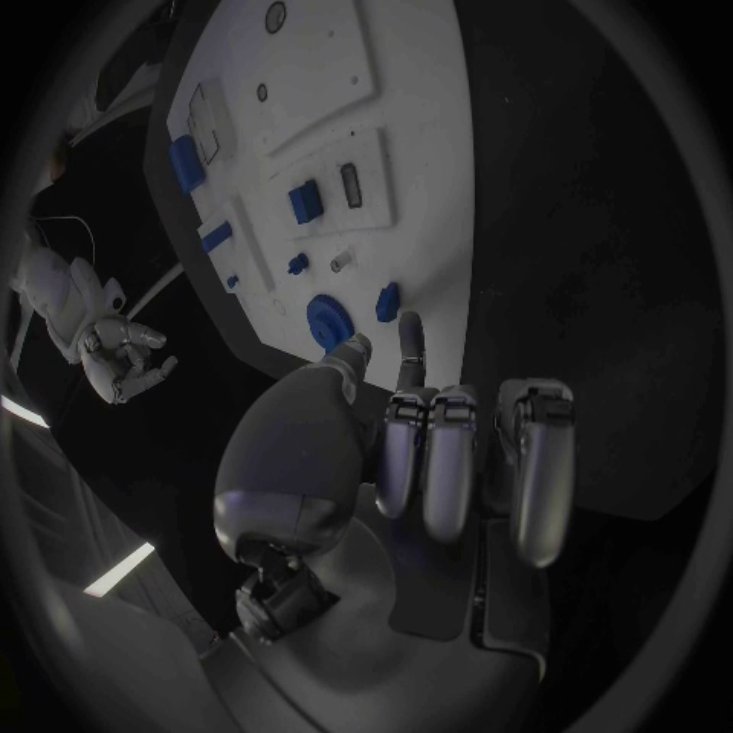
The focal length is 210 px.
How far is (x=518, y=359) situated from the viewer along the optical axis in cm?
14.3

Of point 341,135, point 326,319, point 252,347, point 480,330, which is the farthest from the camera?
point 252,347

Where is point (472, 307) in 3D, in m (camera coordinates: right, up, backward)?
(0.078, 0.036, -0.143)

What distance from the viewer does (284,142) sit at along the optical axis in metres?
0.115

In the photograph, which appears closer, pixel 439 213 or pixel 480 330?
pixel 439 213

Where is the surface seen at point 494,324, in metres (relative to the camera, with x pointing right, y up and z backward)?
(0.095, 0.026, -0.140)

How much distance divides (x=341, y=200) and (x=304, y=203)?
1.03 inches

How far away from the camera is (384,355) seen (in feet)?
0.733

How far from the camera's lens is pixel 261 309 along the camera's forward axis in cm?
31.3

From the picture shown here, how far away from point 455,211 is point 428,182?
0.021 meters

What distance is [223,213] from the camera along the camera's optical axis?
19.1cm

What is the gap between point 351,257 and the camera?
0.548 ft

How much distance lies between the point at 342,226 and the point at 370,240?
23 millimetres

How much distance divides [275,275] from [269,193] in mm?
98

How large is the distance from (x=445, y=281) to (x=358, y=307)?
9.1 centimetres

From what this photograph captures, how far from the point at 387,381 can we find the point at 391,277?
0.379ft

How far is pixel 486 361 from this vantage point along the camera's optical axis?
0.532 feet

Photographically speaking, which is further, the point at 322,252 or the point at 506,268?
the point at 322,252

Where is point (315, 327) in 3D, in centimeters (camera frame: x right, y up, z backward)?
(-6.0, 3.5, -22.8)

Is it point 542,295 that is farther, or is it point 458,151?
point 542,295

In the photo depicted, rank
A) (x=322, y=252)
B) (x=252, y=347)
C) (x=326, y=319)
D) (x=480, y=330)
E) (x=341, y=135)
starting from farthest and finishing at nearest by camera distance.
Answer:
(x=252, y=347), (x=326, y=319), (x=322, y=252), (x=480, y=330), (x=341, y=135)

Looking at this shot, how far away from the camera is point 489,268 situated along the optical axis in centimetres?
11.9

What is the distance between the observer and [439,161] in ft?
0.300
